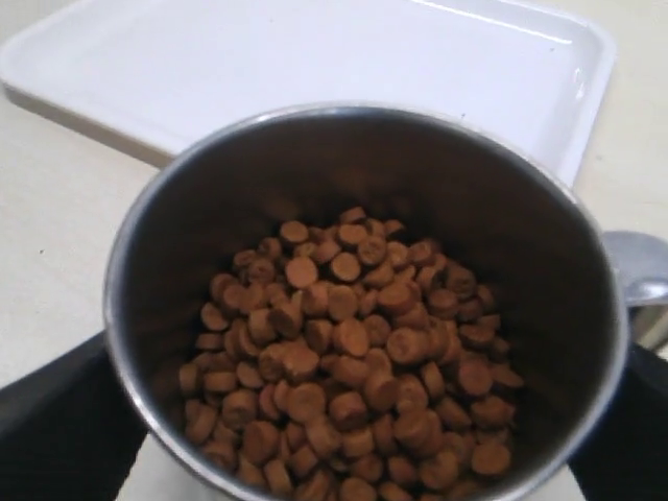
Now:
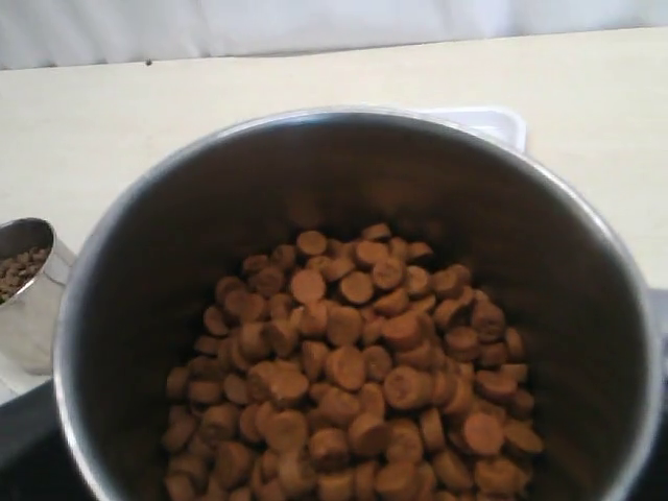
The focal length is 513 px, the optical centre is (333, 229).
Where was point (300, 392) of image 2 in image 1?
on the gripper
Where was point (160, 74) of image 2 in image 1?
out of view
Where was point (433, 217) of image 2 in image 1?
moved
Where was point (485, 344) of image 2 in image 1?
moved
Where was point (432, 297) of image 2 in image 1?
moved
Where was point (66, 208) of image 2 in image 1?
out of view
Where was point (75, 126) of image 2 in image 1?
out of view
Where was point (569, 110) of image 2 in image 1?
[664, 47]
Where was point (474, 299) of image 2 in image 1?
moved
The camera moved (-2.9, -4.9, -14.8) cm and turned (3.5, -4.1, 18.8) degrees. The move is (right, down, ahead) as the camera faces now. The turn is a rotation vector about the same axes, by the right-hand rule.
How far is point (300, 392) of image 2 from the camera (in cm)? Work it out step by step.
Same point in image 1: it moves with the camera, so can't triangulate
Estimated depth ≈ 7.9 cm
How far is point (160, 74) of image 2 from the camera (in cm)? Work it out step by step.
Same point in image 1: out of view, so can't triangulate
Estimated depth ≈ 70.8 cm
